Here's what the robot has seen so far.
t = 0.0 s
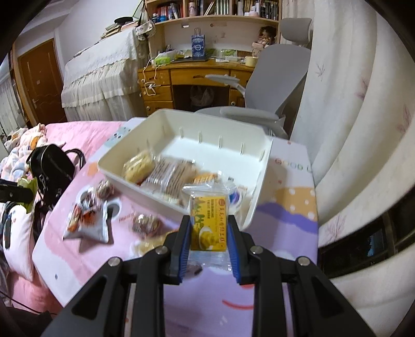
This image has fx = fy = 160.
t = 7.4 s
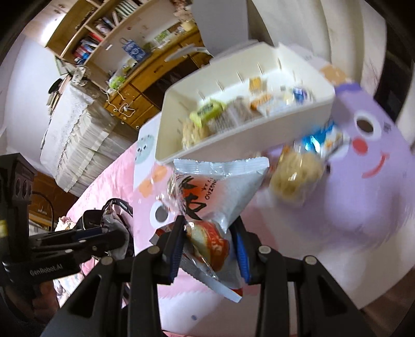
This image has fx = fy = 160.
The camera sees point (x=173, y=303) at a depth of 241 mm.
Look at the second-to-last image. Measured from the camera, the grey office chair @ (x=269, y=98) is 656 mm away.
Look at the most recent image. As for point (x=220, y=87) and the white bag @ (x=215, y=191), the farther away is point (x=220, y=87).
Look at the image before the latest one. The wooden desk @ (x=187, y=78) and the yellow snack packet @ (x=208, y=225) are 1285 mm apart.
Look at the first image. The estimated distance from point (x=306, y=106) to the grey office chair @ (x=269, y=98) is 268 mm.
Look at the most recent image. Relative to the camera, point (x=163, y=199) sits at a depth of 349 mm.
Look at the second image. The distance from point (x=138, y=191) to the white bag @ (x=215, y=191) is 366 mm.
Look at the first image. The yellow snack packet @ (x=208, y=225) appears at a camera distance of 110 mm.
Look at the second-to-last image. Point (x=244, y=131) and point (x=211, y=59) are 1255 mm apart.
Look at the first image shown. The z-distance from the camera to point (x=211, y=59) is 1148 mm.
